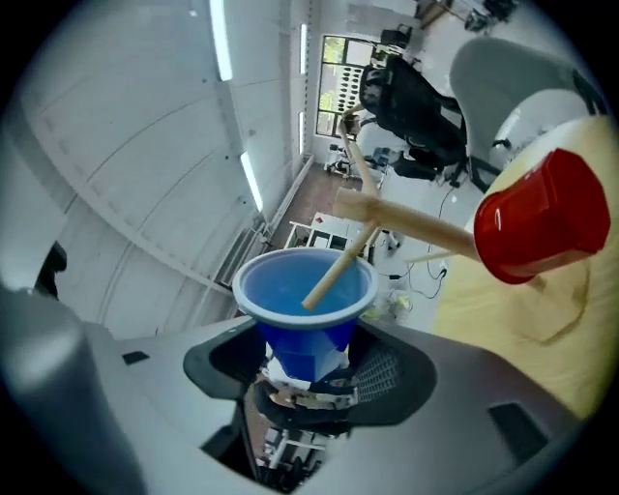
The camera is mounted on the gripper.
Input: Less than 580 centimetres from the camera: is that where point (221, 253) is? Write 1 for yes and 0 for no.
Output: 1
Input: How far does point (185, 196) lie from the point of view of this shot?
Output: 164.4 centimetres
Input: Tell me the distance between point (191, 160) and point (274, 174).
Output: 301.4 centimetres
